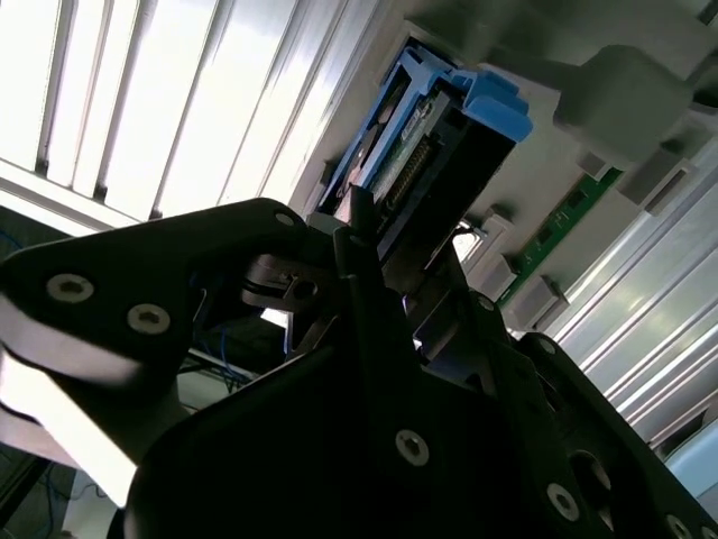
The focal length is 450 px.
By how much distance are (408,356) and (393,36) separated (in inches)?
8.63

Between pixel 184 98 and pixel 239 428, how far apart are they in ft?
0.850

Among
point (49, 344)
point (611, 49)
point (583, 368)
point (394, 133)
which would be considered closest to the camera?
point (49, 344)

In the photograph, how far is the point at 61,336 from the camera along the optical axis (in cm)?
6.3

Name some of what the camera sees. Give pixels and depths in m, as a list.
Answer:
- disk [432, 139]: 0.133 m

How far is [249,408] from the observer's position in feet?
0.224

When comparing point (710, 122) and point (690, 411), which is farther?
point (690, 411)

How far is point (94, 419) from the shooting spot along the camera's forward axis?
6.4cm

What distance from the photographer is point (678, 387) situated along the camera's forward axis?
0.376 m

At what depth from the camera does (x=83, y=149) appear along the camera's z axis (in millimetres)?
290

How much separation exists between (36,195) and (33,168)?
2.0 cm

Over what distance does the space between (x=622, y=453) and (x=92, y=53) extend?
31.8cm

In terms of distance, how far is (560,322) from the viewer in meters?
0.346

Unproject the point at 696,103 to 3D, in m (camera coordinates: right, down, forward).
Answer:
(0.182, -0.088, 0.237)

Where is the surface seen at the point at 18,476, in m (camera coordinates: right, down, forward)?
(-0.892, 0.552, 1.156)

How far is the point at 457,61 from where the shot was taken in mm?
248

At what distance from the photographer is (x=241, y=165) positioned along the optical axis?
0.292m

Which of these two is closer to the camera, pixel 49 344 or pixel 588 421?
pixel 49 344
